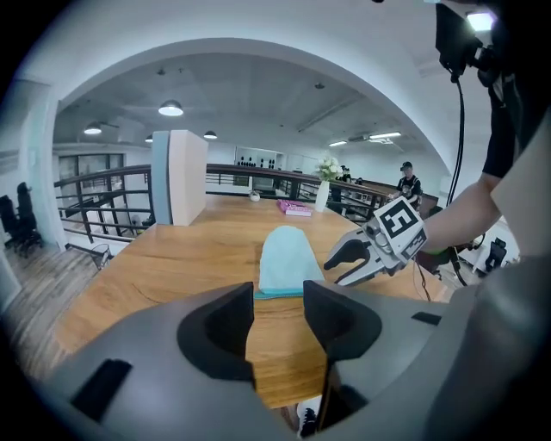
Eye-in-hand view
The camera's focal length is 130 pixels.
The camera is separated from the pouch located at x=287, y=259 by 0.288 m.
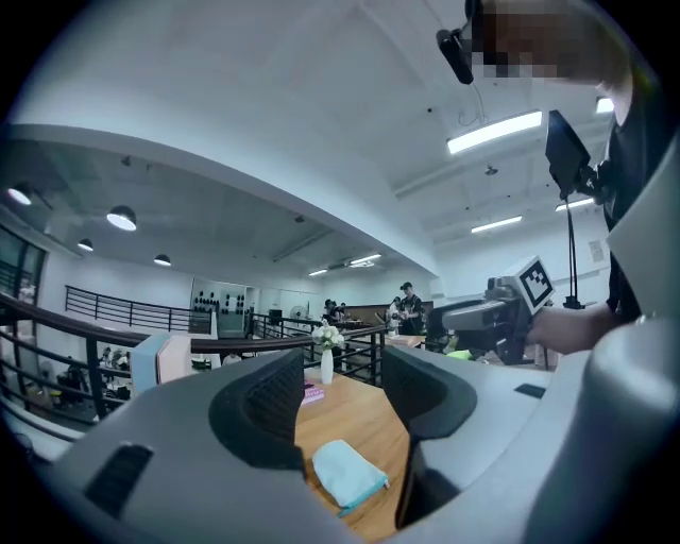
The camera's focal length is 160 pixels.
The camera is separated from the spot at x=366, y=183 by 2.242 m.
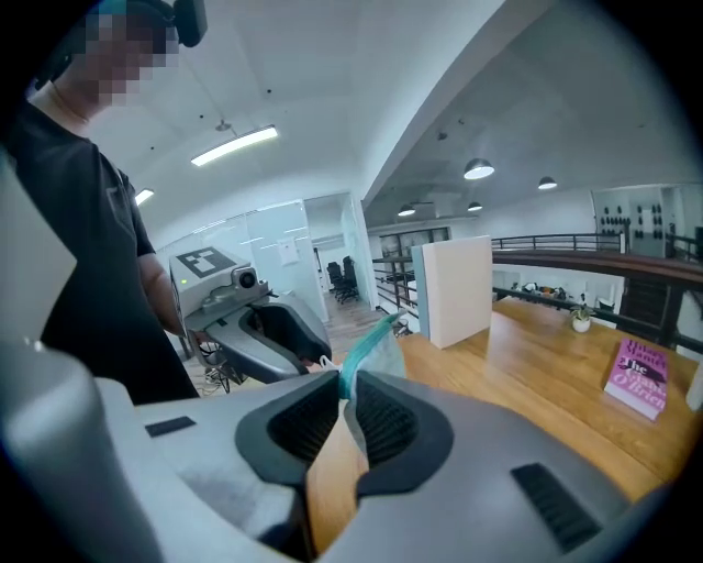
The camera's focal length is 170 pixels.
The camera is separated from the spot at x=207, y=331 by 0.114 m.
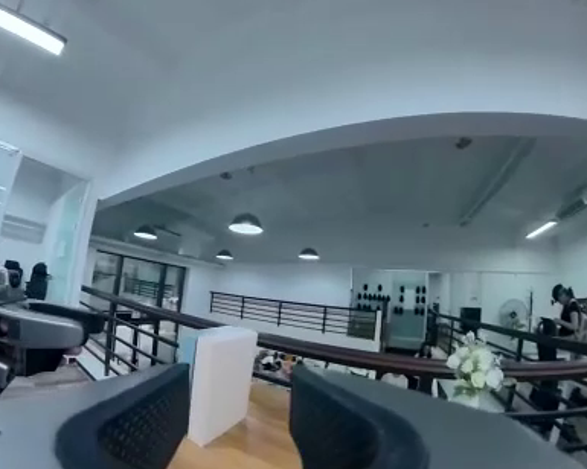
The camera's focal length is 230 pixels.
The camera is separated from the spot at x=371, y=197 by 4.710 m.
